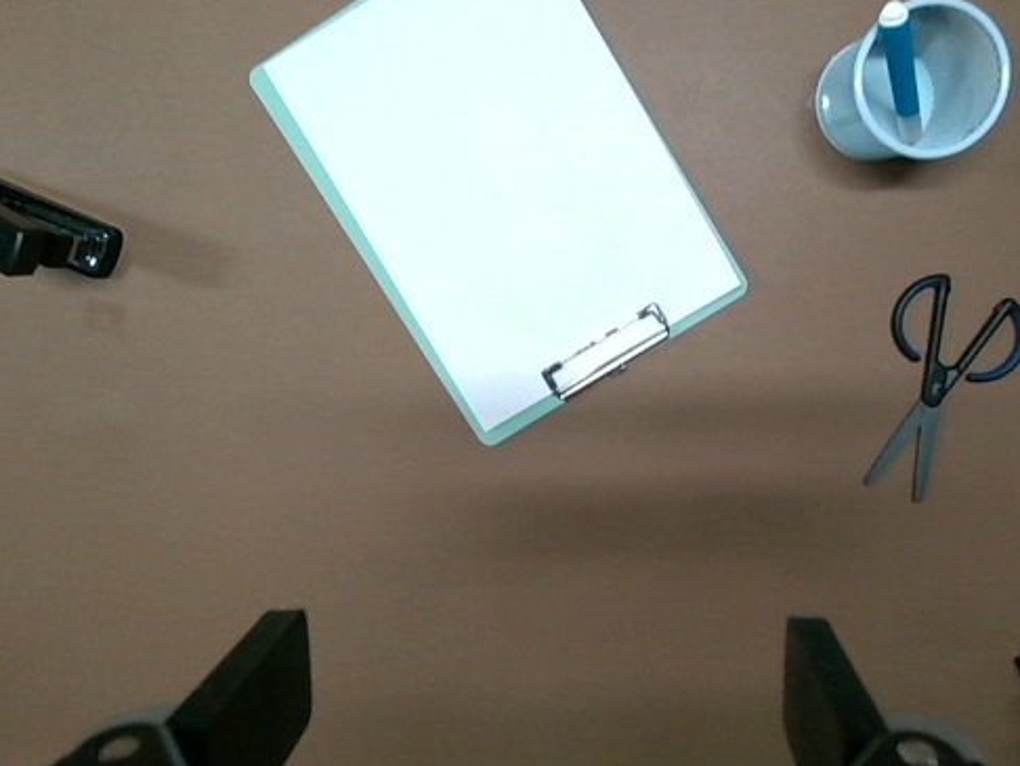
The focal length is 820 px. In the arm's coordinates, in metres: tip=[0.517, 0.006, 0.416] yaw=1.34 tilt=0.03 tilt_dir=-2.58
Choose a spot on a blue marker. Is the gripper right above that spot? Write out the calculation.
Blue marker: at (893, 24)
Spot straight below the gripper: (597, 369)
Error right in the picture ≈ 0.164 m
Error up in the picture ≈ 0.201 m
Picture right, in the arm's axes = (cos(yaw), sin(yaw)) = (cos(1.34), sin(1.34)) = (0.229, 0.973)
Picture up, in the arm's axes = (-sin(yaw), cos(yaw)) = (-0.973, 0.229)
Move = error right × picture right + error up × picture up = 0.164 × (0.229, 0.973) + 0.201 × (-0.973, 0.229) = (-0.158, 0.206) m
Goal = tip + move = (0.517, 0.006) + (-0.158, 0.206) = (0.359, 0.212) m
Length of the move = √((-0.158)² + 0.206²) = 0.260 m
Lined up (within 0.02 m)? 0.260 ≥ 0.02, so no
